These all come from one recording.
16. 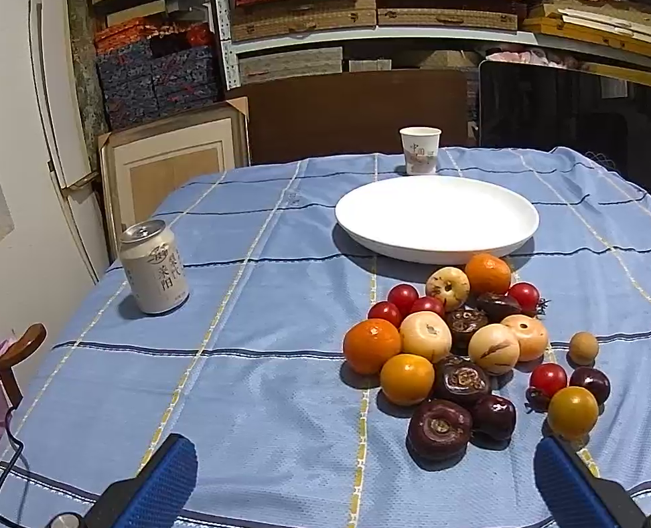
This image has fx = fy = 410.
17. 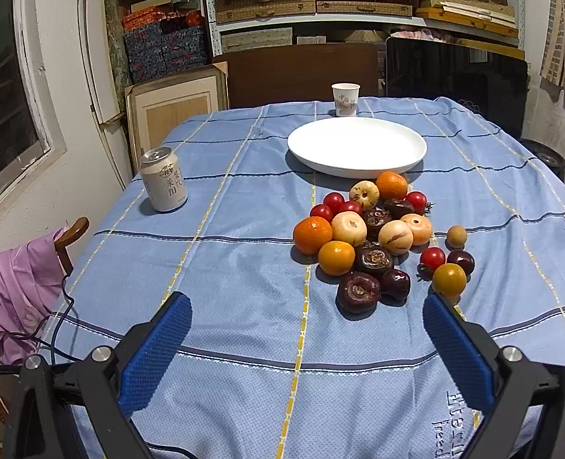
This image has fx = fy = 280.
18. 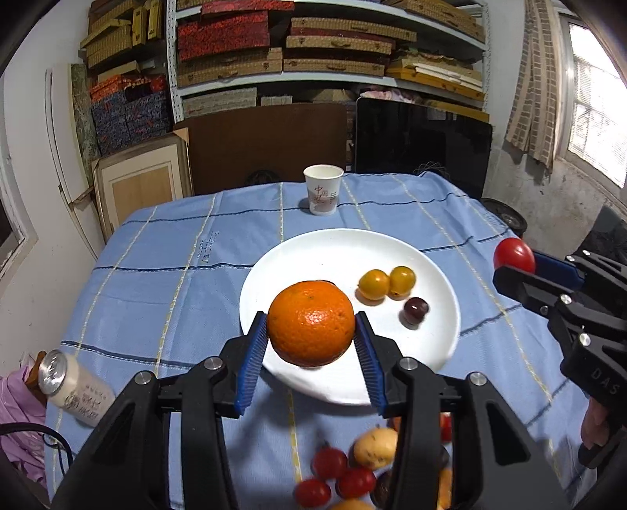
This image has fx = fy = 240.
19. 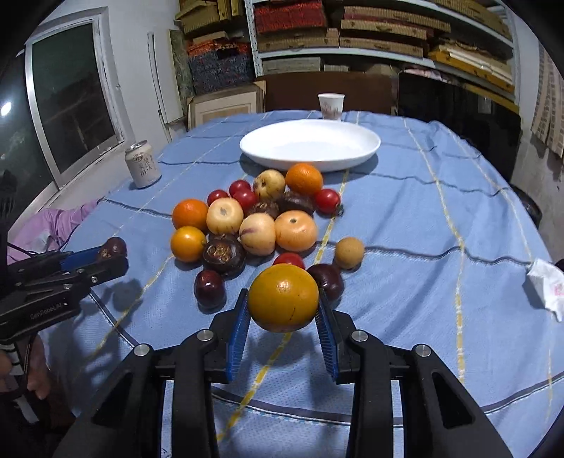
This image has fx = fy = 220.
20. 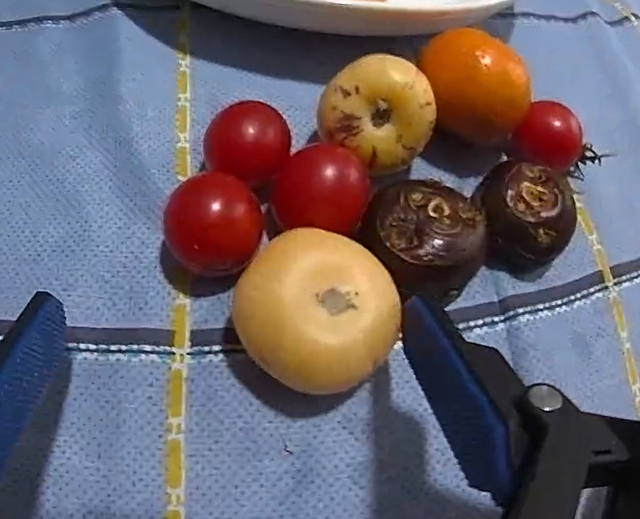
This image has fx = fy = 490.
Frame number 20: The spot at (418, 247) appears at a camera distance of 5.5 inches.
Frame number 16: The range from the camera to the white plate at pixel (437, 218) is 21.5 inches.
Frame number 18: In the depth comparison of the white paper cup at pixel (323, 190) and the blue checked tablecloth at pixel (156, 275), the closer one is the blue checked tablecloth.
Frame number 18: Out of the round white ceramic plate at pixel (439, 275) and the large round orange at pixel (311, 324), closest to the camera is the large round orange.
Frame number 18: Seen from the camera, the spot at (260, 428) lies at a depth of 7.2 inches.
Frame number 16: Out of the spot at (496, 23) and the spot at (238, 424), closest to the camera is the spot at (238, 424).
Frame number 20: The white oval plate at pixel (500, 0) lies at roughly 7.3 inches from the camera.
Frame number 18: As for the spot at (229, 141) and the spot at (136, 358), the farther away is the spot at (229, 141).
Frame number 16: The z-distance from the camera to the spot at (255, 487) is 9.2 inches.
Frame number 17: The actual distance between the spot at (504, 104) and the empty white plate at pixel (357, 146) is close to 59.7 inches.
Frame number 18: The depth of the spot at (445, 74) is 36.6 inches.
